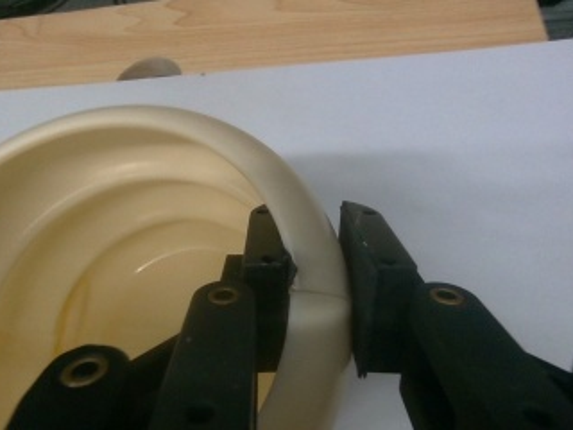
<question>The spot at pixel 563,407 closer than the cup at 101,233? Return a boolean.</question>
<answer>true</answer>
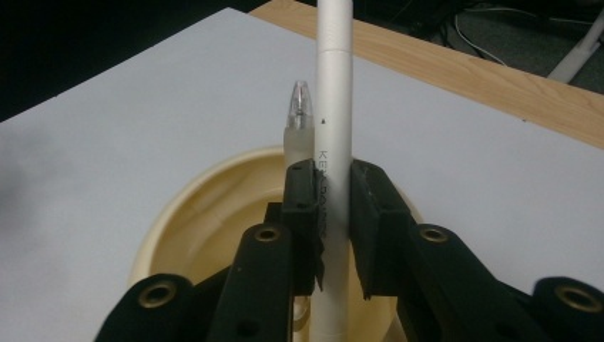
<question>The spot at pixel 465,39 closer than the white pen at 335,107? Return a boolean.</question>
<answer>false</answer>
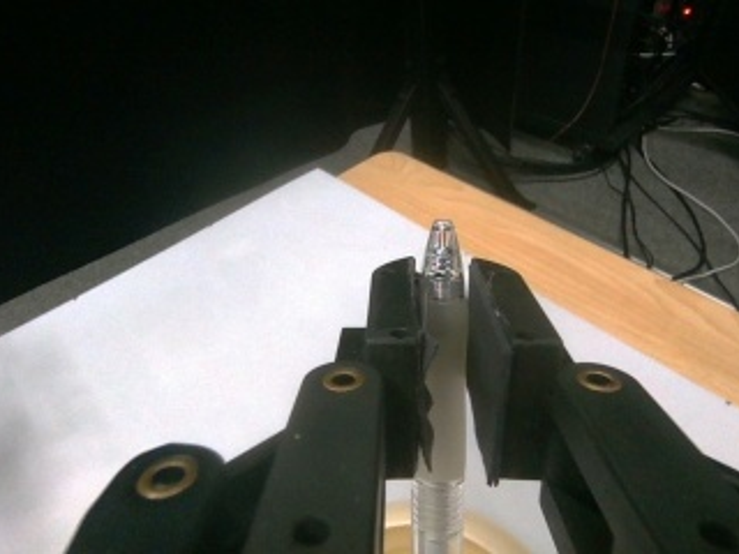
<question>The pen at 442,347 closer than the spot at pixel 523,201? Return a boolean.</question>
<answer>true</answer>
